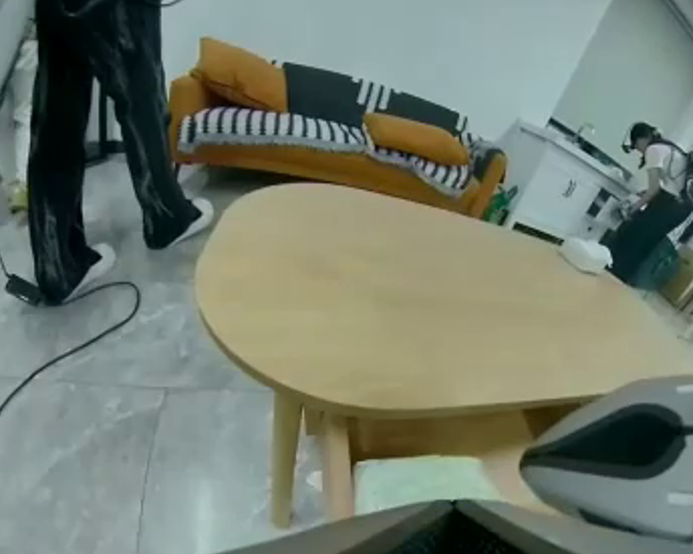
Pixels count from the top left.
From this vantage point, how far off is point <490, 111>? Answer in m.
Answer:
1.88
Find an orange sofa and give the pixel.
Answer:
<333, 135>
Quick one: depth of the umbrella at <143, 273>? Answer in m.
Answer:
no umbrella visible
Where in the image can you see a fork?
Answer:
no fork in this image
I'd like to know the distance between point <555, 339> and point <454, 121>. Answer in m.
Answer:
1.96
